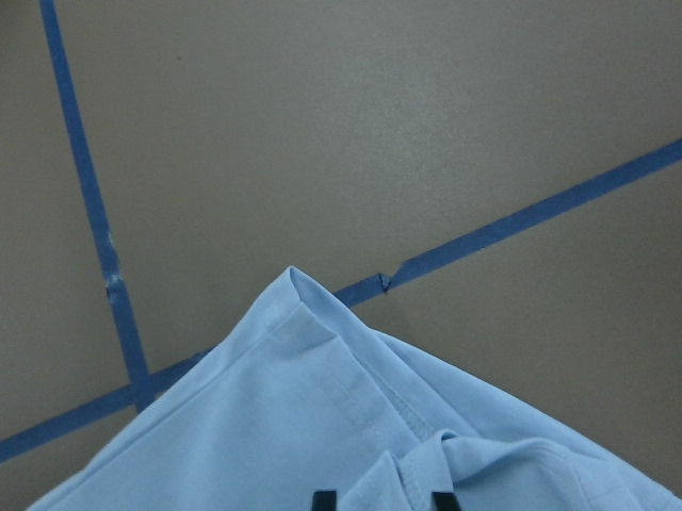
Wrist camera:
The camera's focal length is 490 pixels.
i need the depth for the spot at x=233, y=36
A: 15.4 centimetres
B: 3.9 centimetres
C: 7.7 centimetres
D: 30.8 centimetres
D: 30.8 centimetres

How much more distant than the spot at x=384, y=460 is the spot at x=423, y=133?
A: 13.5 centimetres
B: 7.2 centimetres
B: 7.2 centimetres

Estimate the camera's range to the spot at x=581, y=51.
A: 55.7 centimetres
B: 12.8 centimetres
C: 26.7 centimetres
C: 26.7 centimetres

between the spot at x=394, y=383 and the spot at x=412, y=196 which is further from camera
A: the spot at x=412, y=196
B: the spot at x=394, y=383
A: the spot at x=412, y=196

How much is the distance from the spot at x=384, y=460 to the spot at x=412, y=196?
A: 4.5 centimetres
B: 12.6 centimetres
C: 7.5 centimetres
B: 12.6 centimetres

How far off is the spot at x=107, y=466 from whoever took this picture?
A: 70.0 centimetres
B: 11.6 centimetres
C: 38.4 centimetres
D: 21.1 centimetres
D: 21.1 centimetres

